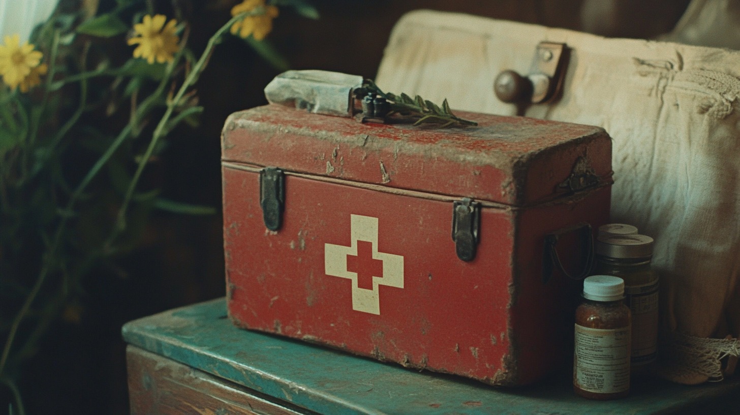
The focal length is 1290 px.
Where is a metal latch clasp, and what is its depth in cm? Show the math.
Location: (272, 196)
Opposite edges: (272, 168), (273, 230)
Span in the image = √((273 − 272)² + (230 − 168)²) = 62 px
True span ≈ 5.4 cm
Distance from the camera = focal length × true span / span in the image = 1290 × 5.4 / 62 = 112.4 cm
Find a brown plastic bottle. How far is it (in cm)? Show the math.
Location: (636, 290)
Opposite edges: (622, 236), (649, 371)
Span in the image = √((649 − 622)² + (371 − 236)²) = 138 px
True span ≈ 11.1 cm
Distance from the camera = focal length × true span / span in the image = 1290 × 11.1 / 138 = 103.8 cm
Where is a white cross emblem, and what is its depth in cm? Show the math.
Location: (364, 264)
Opposite edges: (350, 215), (379, 313)
Span in the image = √((379 − 350)² + (313 − 215)²) = 102 px
True span ≈ 8.6 cm
Distance from the camera = focal length × true span / span in the image = 1290 × 8.6 / 102 = 108.8 cm
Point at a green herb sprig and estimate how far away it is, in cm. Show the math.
Location: (420, 108)
Opposite edges: (365, 87), (477, 124)
Span in the image = √((477 − 365)² + (124 − 87)²) = 118 px
True span ≈ 10.2 cm
Distance from the camera = focal length × true span / span in the image = 1290 × 10.2 / 118 = 111.5 cm
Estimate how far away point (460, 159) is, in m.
1.01
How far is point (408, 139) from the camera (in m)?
1.04
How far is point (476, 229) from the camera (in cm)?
100.9
